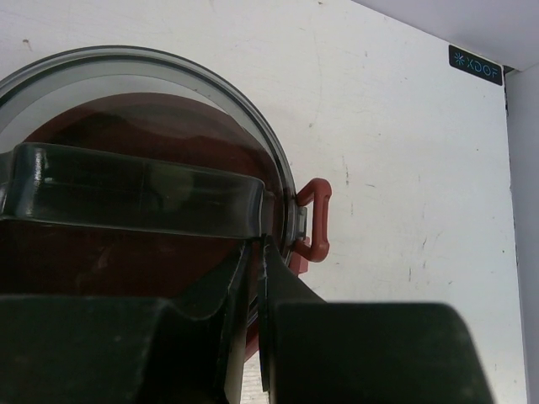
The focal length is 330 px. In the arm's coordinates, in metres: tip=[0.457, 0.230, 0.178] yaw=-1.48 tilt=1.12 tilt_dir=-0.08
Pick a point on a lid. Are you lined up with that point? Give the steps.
Lid: at (139, 103)
Where the gripper would land if it went straight down: (202, 259)
Gap right in the picture ~ -0.055 m
Gap up in the picture ~ 0.062 m
Picture right, in the arm's axes = (cos(yaw), sin(yaw)) = (cos(-1.48), sin(-1.48)) = (0.091, -0.996)
Picture up, in the arm's axes = (-sin(yaw), cos(yaw)) = (0.996, 0.091)
Move = gap right * picture right + gap up * picture up = -0.055 * (0.091, -0.996) + 0.062 * (0.996, 0.091) = (0.057, 0.060) m
New position = tip + move = (0.457, 0.230) + (0.057, 0.060) = (0.514, 0.290) m
Length of the move = sqrt(0.057**2 + 0.060**2) = 0.083 m
Lined up (within 0.02 m)? 0.083 >= 0.02, so no
